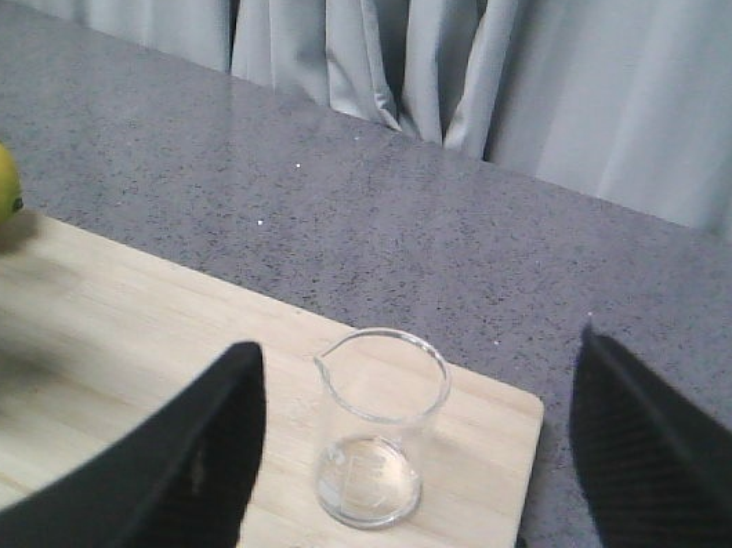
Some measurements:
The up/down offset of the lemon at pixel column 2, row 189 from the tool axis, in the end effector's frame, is 0.047 m down.
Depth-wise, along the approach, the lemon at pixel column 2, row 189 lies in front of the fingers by 0.235 m.
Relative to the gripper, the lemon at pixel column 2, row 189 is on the left.
